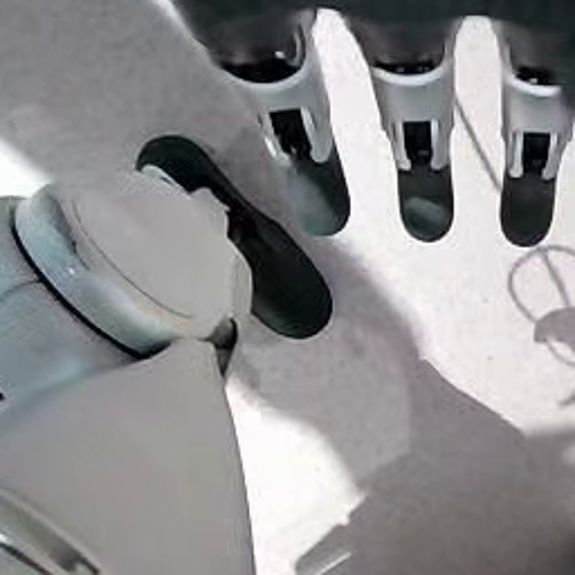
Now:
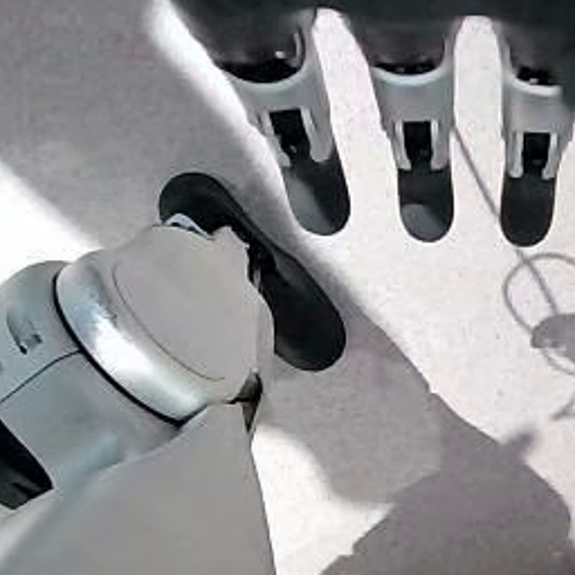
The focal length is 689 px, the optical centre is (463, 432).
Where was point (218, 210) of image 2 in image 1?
[198, 173]
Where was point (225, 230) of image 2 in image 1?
[203, 190]
